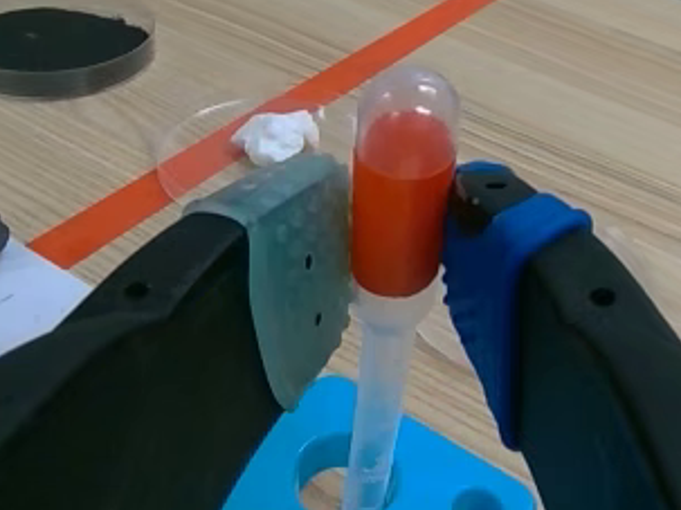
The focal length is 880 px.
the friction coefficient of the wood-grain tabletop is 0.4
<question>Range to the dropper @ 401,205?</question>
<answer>Around 11.3 cm</answer>
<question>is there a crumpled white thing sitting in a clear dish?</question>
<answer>yes, there is</answer>
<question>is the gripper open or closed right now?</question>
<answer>it's closed around the dropper it's holding.</answer>
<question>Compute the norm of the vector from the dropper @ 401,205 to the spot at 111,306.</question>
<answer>Around 3.9 cm</answer>
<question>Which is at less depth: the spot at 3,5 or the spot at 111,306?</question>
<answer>The spot at 111,306</answer>
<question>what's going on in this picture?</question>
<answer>a gripper with black fingers is holding a plastic dropper with red-orange liquid in its bulb above a blue rack on a wood-grain table, with a couple of round dishes behind it.</answer>
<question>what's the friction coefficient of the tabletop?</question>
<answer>it's 0.4</answer>
